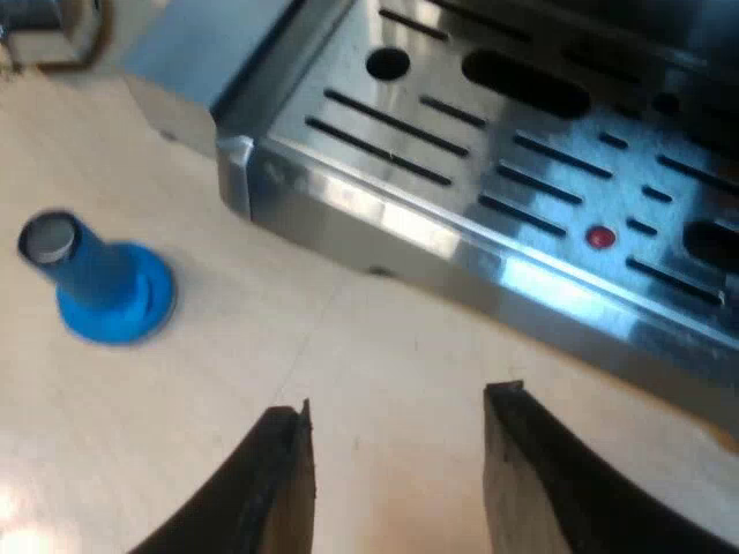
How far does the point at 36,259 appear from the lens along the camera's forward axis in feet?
0.858

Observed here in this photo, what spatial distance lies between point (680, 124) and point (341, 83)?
140 millimetres

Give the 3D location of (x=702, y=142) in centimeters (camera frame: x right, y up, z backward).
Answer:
(12.9, 5.9, -28.4)

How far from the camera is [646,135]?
0.286 m

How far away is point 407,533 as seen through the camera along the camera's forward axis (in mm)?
289

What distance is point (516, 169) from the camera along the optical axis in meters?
0.283

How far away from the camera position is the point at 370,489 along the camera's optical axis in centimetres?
29.5

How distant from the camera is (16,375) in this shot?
0.319 m

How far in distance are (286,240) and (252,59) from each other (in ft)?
0.272

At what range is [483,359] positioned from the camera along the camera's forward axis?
31.3 centimetres

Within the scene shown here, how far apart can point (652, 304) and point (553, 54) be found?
11.6 cm

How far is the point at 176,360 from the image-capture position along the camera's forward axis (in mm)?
319

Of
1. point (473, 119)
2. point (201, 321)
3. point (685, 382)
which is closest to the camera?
point (685, 382)

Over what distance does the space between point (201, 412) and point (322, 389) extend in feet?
0.176

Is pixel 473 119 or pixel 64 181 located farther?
pixel 64 181

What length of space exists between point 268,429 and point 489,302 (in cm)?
20.0

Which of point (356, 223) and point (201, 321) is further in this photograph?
point (201, 321)

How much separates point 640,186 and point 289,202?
142 millimetres

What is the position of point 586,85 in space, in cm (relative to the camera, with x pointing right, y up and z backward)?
(8.6, 8.5, -29.6)

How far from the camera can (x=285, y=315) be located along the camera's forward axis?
0.324m

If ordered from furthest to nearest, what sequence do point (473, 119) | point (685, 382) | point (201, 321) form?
point (201, 321), point (473, 119), point (685, 382)

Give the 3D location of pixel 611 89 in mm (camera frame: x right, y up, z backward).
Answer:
(96, 83, -295)
